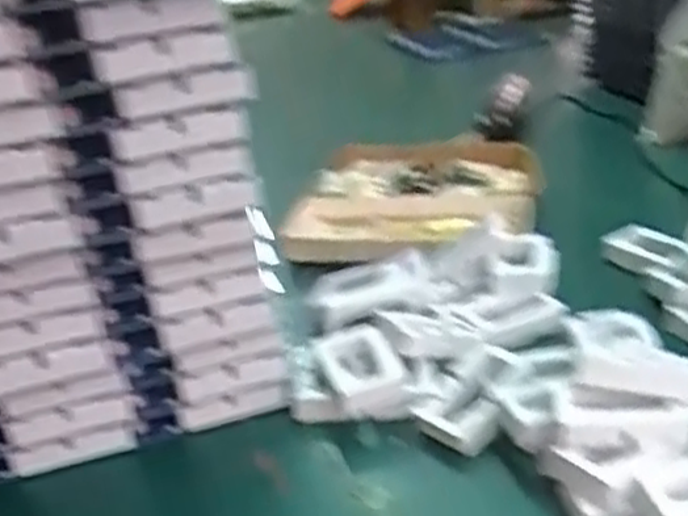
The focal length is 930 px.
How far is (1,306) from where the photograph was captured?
471 mm

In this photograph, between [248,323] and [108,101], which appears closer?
[108,101]

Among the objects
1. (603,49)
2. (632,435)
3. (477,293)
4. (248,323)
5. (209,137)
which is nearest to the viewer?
(632,435)

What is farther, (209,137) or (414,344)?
(414,344)

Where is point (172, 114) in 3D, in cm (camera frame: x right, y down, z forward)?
(-7.8, -6.6, 45.0)

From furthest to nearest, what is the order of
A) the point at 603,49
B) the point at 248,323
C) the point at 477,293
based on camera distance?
the point at 603,49
the point at 477,293
the point at 248,323

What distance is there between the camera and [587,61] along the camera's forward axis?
1155mm

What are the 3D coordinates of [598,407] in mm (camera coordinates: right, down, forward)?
(121, 71, 430)

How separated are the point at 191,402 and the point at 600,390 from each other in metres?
0.23

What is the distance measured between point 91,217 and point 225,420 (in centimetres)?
14.1

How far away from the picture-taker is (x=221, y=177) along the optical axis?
47.3 cm

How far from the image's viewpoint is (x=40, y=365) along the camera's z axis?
48.8 centimetres

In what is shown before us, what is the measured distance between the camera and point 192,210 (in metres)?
0.48

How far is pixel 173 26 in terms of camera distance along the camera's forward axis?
16.92 inches

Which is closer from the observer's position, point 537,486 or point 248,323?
point 537,486

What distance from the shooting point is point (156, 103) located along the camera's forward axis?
1.461 feet

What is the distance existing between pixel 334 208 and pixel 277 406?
280mm

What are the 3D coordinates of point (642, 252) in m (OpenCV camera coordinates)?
(0.214, -0.004, 0.652)

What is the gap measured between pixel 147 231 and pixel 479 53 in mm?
1155

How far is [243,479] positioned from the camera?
0.51m

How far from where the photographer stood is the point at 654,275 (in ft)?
2.06

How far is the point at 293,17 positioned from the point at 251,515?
1429 mm

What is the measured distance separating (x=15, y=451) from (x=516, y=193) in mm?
456
